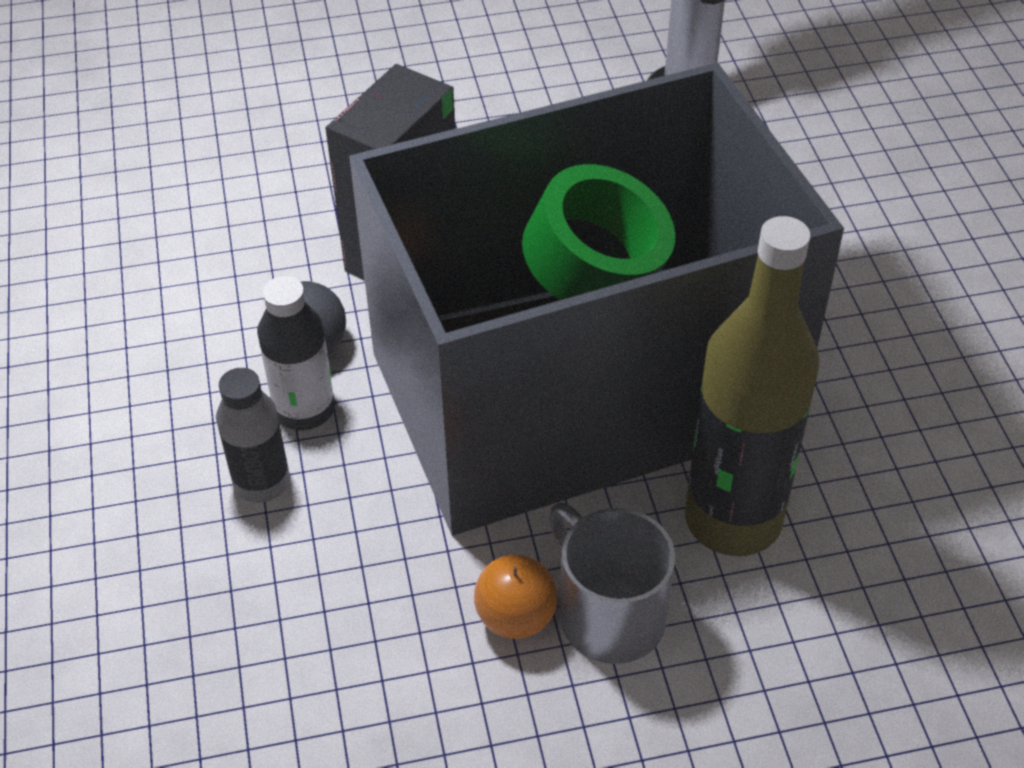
How far is the mug at [616, 570] from me, looking through this camera? Use millimeters. Roughly is fine.
Answer:
1103 mm
Is the surface at [753, 96] set back farther from the camera than the bottle at [295, 356]? True or false?
Answer:
true
What's the spatial distance between the mug at [616, 570] and the surface at [561, 195]? Use millimeters. Roughly is fine.
Answer:
281 mm
So how far away from us is the surface at [561, 195] in this picture? Use millimeters. Roughly is fine.
Answer:
1087 mm
How far back from the surface at [677, 170] is the surface at [320, 144] along the optical axis? Use millimeters. Roughly is fine.
Answer:
215 mm
